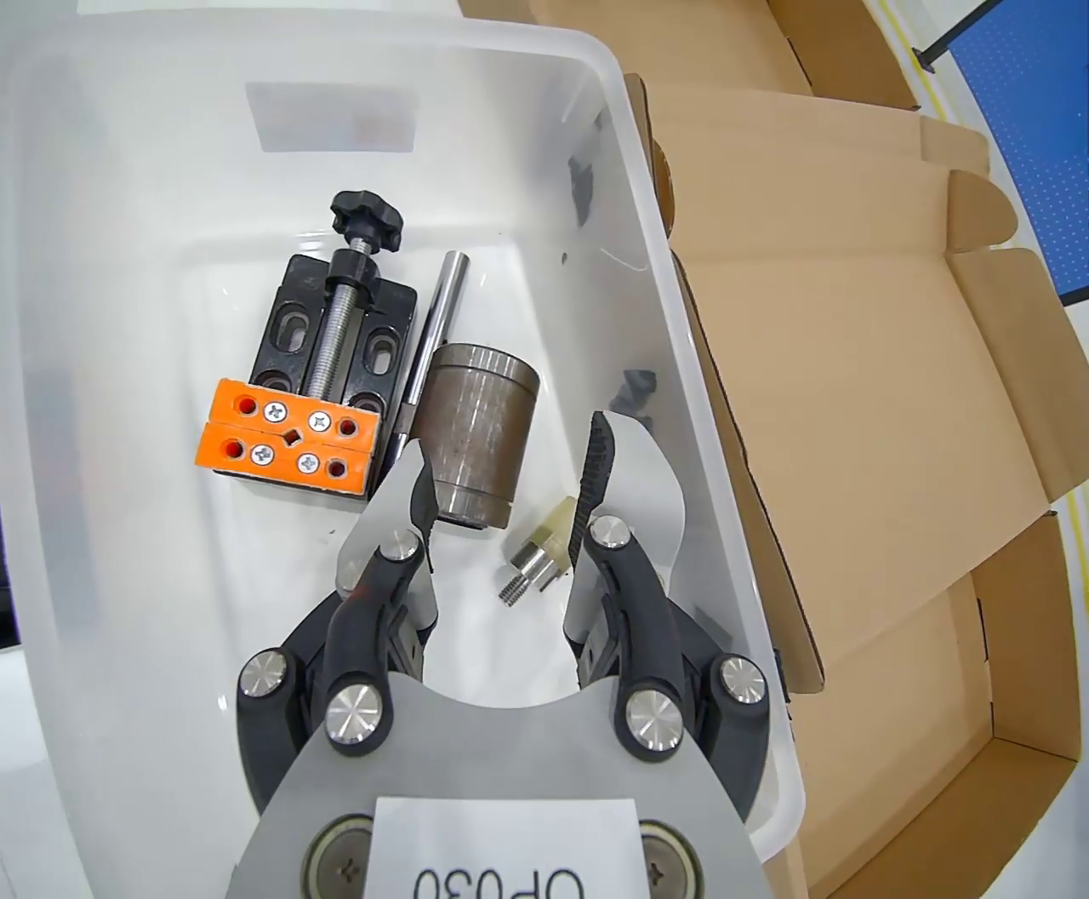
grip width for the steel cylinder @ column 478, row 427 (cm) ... 4.8
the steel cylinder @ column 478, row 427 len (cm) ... 7.1
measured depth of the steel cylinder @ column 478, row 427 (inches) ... 6.6
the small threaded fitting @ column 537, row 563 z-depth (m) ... 0.194
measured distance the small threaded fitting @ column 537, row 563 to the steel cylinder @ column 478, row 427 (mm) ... 72
